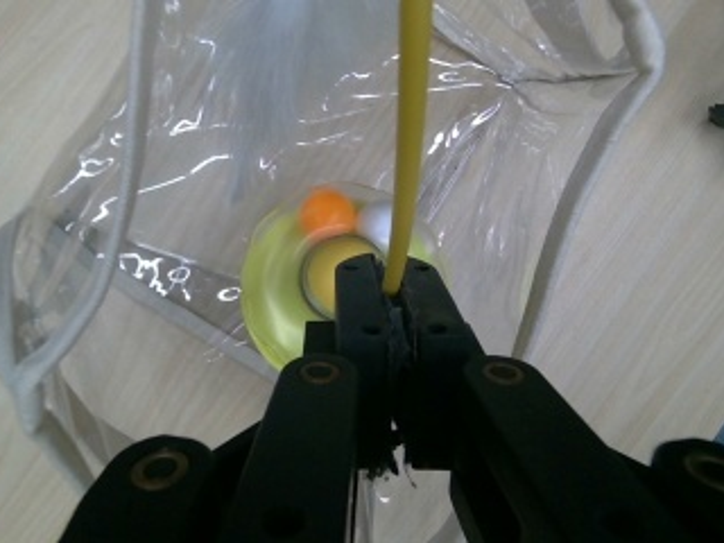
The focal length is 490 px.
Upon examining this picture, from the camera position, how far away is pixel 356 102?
1.008ft

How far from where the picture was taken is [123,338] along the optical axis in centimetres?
29.2

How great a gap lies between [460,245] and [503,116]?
0.088 meters

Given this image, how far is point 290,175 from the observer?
0.992ft

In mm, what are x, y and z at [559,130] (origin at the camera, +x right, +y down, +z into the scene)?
(129, -92, 326)

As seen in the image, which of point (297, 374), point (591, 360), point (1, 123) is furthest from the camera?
point (591, 360)

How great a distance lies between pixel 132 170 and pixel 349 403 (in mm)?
272

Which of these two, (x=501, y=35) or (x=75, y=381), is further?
(x=501, y=35)

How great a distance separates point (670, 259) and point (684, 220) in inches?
1.09

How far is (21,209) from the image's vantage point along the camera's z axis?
0.932ft

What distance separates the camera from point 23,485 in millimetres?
286

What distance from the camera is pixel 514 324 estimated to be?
1.063 feet

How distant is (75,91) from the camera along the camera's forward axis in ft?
0.941

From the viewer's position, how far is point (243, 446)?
0.070 metres

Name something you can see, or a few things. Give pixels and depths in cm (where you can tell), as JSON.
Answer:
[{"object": "ring", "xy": [272, 295]}, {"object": "whitish ball", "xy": [378, 225]}, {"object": "orange ball", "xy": [326, 211]}, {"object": "bag", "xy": [141, 238], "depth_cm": 29.1}, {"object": "yellow cord", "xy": [410, 136]}]

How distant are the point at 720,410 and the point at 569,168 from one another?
0.648 ft

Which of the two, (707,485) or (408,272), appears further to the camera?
(408,272)

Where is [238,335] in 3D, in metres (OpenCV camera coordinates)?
(-0.076, 0.040, 0.298)
